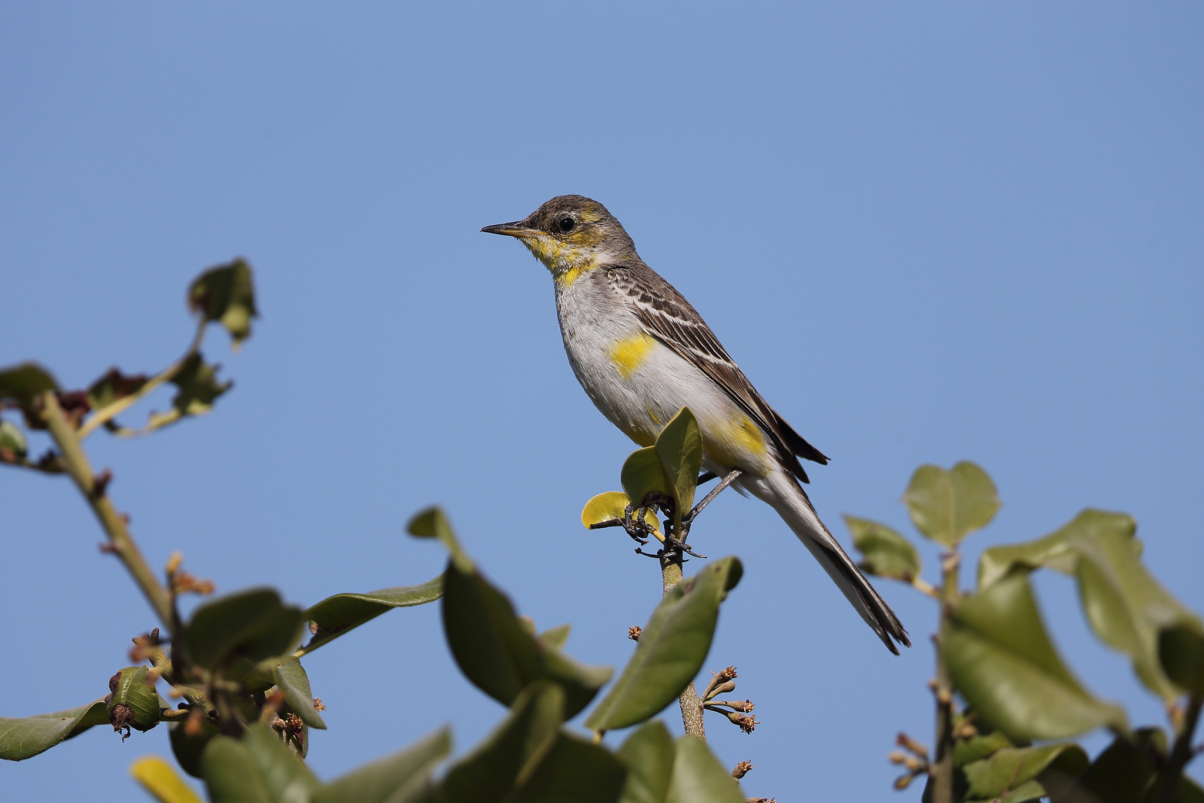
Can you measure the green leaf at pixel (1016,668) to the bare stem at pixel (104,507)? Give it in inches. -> It comes to 10.1 in.
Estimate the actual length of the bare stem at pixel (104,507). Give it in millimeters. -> It comes to about 74 mm.
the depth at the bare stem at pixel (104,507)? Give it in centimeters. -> Looks like 41.0 cm.
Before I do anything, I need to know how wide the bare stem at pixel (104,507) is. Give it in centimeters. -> Maybe 0.5 cm.
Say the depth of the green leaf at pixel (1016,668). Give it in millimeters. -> 406 mm, roughly.
